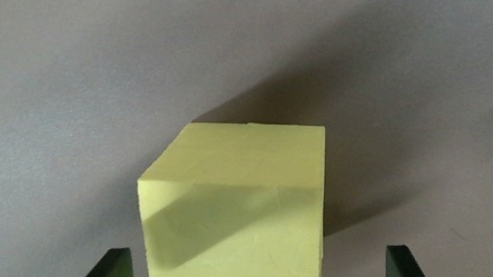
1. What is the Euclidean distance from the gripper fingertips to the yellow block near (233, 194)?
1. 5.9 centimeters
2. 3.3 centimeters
2
